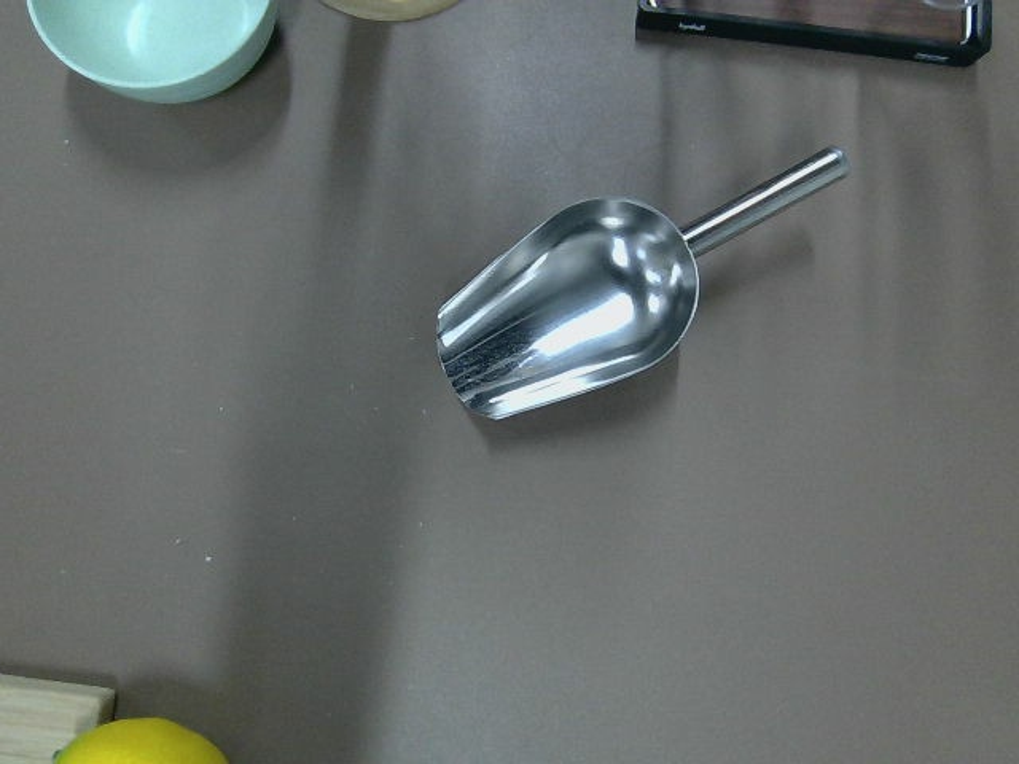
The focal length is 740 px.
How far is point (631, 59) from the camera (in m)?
0.45
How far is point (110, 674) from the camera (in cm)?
39.6
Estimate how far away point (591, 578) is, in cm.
40.6
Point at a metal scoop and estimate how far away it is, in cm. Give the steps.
Location: (573, 328)
Opposite edges: (618, 199), (677, 346)
Size in pixels = sqrt((677 - 618)**2 + (346 - 199)**2) = 158 px
True size ~ 8.5 cm
Distance = focal length * true size / size in pixels = 740 * 8.5 / 158 = 39.8 cm
